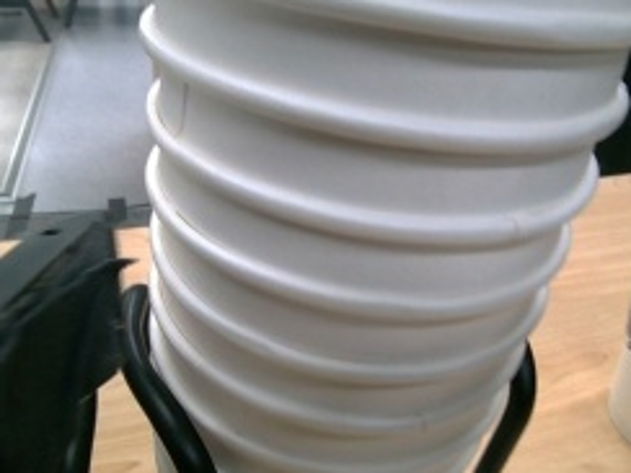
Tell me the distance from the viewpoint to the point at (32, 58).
About 265.2 cm.

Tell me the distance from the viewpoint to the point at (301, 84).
About 7.2 cm.

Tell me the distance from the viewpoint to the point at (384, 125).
About 7.0 cm.

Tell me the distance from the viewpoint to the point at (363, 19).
About 6.4 cm.

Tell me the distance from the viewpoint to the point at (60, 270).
About 7.6 cm.

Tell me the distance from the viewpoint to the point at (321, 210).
About 7.8 cm.

